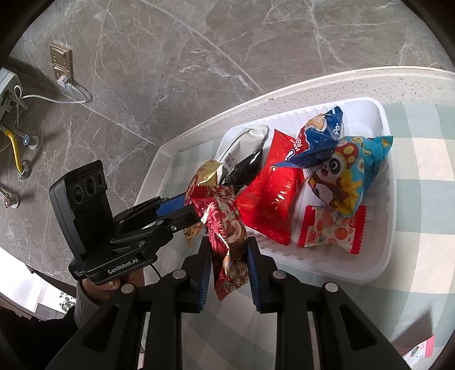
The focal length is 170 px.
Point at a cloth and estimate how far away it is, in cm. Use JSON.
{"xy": [231, 323], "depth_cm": 18.1}
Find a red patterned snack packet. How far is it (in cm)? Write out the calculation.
Pixel: (217, 210)
Opposite edges: (210, 242), (246, 233)
Apparent size = √((246 - 210)² + (242 - 233)²) = 37 px
Physical size ≈ 2.5 cm
Distance from the camera = focal length × physical size / apparent size = 170 × 2.5 / 37 = 11.5 cm
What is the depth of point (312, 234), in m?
0.157
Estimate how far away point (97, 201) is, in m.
0.141
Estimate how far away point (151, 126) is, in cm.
44.8
